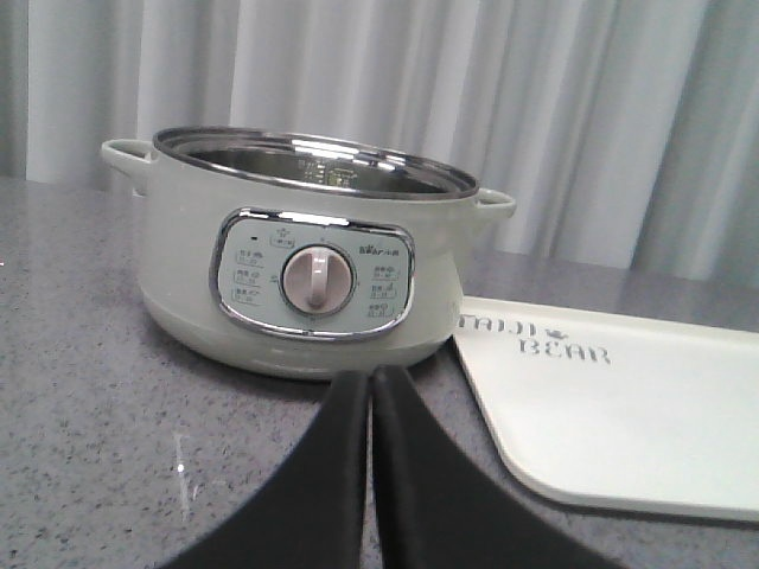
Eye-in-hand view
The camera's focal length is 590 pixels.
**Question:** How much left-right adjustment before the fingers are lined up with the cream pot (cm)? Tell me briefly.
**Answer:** Something like 3.1 cm left.

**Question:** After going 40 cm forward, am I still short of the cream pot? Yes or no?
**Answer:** No.

